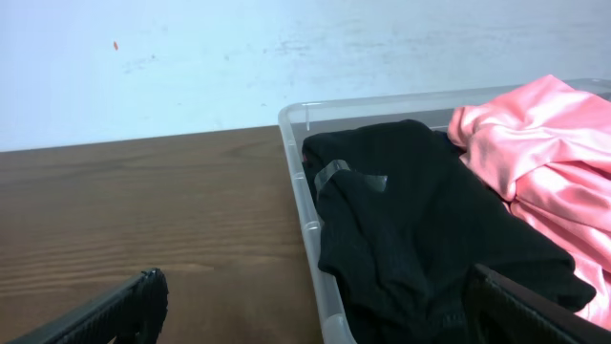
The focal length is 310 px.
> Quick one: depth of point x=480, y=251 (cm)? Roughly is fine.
15 centimeters.
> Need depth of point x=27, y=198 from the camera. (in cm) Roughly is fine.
43 centimeters.
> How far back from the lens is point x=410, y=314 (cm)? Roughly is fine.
14 centimeters.
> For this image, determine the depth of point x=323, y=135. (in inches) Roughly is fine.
10 inches.
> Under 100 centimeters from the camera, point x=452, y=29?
Yes.
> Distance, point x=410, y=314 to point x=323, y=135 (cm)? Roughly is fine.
15 centimeters.
